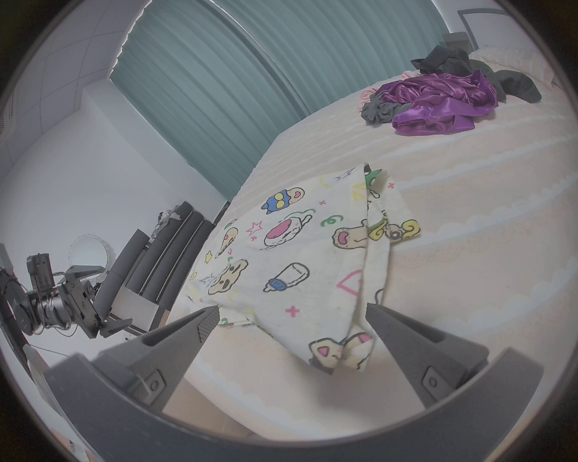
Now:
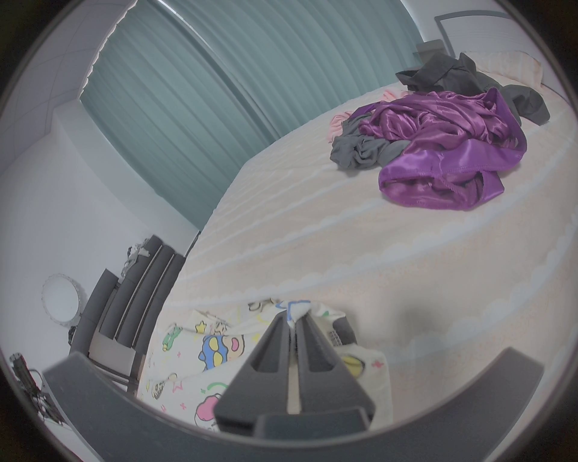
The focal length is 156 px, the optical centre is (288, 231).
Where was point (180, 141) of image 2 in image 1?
[215, 115]
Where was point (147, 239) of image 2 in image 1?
[177, 205]
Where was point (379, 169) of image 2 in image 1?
[393, 118]
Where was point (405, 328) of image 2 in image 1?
[409, 175]
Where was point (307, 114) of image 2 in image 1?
[338, 93]
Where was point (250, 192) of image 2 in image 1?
[291, 149]
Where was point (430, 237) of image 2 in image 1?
[421, 144]
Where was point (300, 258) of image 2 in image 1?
[342, 165]
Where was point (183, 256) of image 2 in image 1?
[211, 223]
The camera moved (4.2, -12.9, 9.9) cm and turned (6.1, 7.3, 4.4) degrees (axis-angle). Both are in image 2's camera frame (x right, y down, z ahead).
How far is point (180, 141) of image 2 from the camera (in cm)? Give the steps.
Same point in image 1: (215, 115)
Lens distortion: too large to triangulate
Depth by eye ~ 125.7 cm
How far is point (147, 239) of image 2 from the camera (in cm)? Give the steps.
Same point in image 1: (177, 205)
Lens distortion: too large to triangulate
Depth by eye ~ 138.2 cm
